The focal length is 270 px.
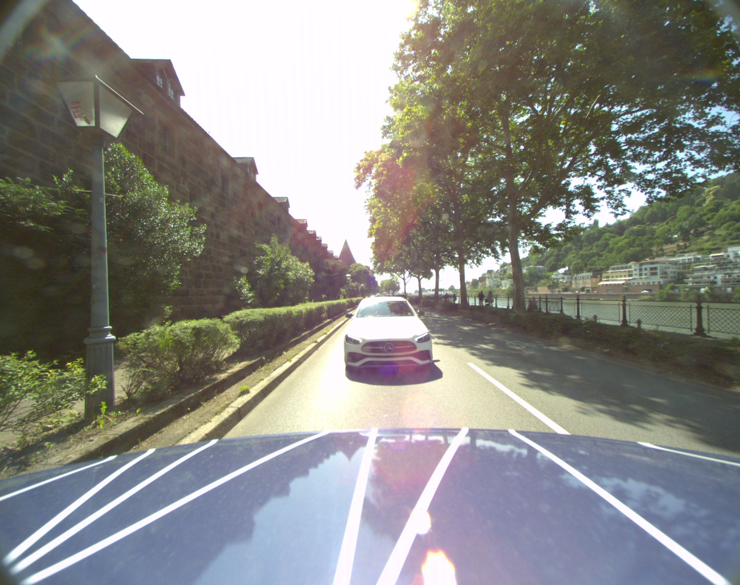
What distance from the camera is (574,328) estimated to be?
25.9ft

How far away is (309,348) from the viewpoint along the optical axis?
7671mm

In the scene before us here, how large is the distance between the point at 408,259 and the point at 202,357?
2138 inches

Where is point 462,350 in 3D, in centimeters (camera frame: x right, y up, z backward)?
(263, -167, -757)

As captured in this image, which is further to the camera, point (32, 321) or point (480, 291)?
point (480, 291)

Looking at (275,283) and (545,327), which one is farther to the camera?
(275,283)

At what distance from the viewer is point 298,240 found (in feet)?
91.1

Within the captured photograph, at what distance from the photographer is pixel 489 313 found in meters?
14.0

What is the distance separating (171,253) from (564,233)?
2542cm

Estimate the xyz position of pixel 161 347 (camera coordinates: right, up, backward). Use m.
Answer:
(-2.84, -0.76, -3.69)

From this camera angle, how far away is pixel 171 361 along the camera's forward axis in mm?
3607

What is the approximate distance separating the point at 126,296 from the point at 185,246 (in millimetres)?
2691

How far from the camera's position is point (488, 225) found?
1004 inches

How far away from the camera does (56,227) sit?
16.3ft

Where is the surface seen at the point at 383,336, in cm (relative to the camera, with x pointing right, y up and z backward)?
(27, -91, -549)

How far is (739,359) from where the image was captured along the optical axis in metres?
4.22

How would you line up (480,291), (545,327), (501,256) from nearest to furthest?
(545,327) → (480,291) → (501,256)

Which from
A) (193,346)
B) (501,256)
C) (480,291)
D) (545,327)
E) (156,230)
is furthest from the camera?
(501,256)

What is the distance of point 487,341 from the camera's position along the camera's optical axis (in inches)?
359

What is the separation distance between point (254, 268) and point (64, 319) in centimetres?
972

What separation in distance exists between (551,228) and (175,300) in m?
27.0

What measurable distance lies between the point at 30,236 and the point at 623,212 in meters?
22.8

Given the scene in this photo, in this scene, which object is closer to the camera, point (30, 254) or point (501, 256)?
point (30, 254)
